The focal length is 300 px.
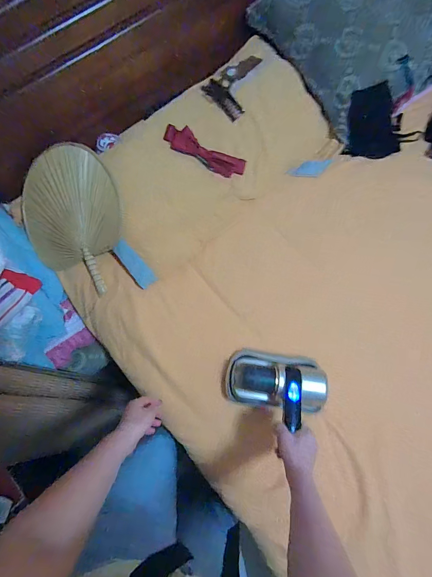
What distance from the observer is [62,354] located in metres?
0.786

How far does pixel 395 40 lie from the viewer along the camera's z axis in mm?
762

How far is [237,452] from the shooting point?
2.311 feet

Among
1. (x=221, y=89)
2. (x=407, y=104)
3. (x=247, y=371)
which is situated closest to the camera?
(x=247, y=371)

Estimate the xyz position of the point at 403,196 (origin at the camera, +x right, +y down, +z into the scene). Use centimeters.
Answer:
(50.1, -24.5, 81.4)

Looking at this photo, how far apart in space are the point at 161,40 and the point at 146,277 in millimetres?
645

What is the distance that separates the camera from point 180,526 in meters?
0.630

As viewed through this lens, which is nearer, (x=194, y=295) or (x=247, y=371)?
(x=247, y=371)

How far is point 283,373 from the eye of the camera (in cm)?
63.0

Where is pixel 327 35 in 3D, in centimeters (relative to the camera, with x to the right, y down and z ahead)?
(28.2, -63.8, 78.1)

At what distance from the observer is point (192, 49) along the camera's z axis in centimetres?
86.0

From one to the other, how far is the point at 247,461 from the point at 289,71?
3.170 feet

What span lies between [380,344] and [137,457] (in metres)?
0.627

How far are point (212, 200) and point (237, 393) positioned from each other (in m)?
0.482

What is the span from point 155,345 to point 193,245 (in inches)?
10.88

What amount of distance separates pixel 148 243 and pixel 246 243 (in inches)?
10.22

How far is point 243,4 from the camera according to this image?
2.673ft

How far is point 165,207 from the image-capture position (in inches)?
28.91

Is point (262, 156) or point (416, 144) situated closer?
point (262, 156)

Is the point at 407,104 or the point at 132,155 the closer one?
the point at 132,155

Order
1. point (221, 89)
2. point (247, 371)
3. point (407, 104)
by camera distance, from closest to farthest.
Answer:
point (247, 371)
point (221, 89)
point (407, 104)

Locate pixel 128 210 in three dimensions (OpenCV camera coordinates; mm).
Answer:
(-206, -180, 698)

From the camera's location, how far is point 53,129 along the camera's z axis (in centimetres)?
78.5
